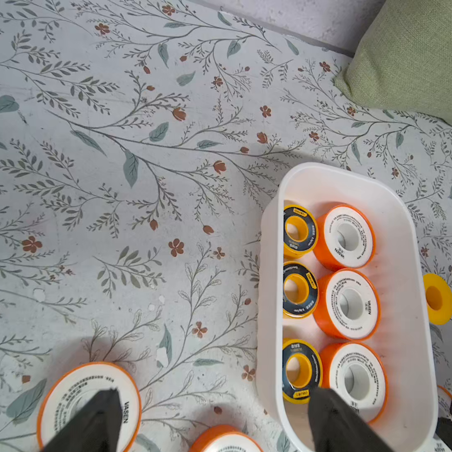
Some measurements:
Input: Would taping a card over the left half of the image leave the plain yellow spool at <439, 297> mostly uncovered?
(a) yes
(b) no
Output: (a)
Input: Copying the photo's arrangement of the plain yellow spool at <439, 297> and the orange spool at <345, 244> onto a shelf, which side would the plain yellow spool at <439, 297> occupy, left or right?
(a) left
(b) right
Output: (b)
